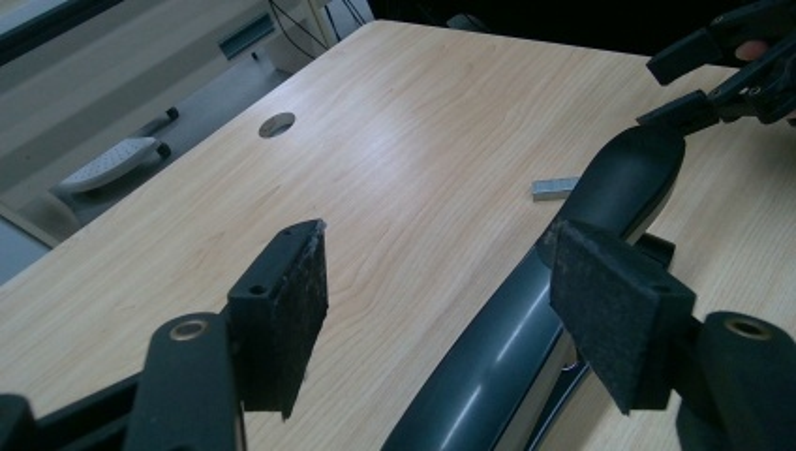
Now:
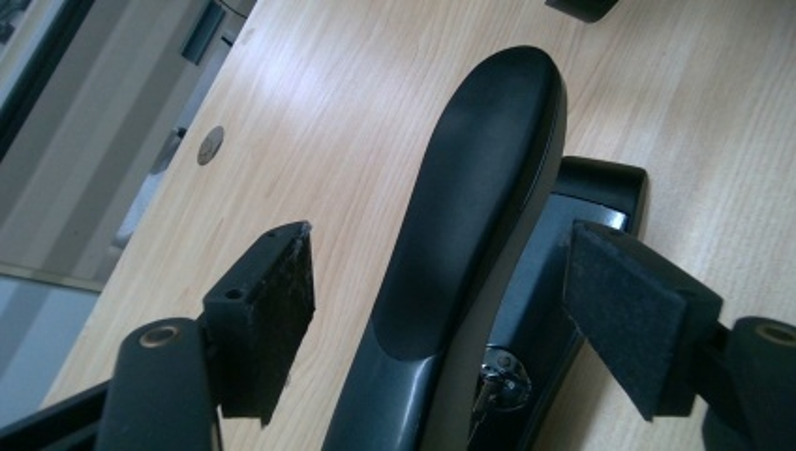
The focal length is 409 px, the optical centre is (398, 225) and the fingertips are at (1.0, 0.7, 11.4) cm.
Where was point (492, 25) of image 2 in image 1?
[569, 123]
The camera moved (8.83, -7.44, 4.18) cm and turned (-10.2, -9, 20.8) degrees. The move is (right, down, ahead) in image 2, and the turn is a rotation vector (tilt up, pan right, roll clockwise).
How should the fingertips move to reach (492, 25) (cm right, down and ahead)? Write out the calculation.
In image 1: (569, 123)
Lens distortion: small
Corrected for the turn = (569, 123) rotated by (10.2, 9, -20.8) degrees = (596, -47)
Parallax in x = 596 − 492 = 104 px
Pixels from centre = 596 − 398 = 198 px
Depth = (focal length × move right − pixels from centre × move ahead) ÷ parallax = (409 × 8.83 − 198 × 4.18) ÷ 104 = (3611.47 − 827.64) ÷ 104 = 2783.83 ÷ 104 = 26.8 cm
Right of the camera = (x − centre x) × depth ÷ focal length = (492 − 398) × 26.8 ÷ 409 = 6.2 cm
Down from the camera = (y − centre y) × depth ÷ focal length = (25 − 225) × 26.8 ÷ 409 = -13.1 cm
From the fingertips = (right, down, depth) − fingertips = (6.2, -13.1, 26.8) − (1.0, 0.7, 11.4) = (5.2, -13.8, 15.4) cm
Would closing now pinch that exact spot? no
